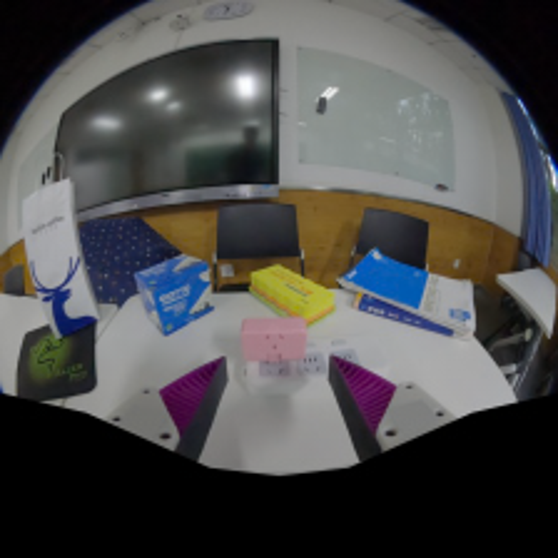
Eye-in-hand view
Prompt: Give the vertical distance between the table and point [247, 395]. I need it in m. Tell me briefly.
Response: It's 0.000 m up.

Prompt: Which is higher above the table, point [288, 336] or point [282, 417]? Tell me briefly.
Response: Point [288, 336] is higher.

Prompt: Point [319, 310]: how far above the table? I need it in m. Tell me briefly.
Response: It's 0.030 m up.

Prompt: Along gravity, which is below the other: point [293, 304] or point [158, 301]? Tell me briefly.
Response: It's point [293, 304].

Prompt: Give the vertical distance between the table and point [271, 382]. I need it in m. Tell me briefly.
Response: Its height is 0.026 m.

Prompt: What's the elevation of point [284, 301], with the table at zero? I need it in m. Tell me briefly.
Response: It's 0.032 m up.

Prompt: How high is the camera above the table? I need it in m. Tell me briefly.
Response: The camera is at 0.227 m.

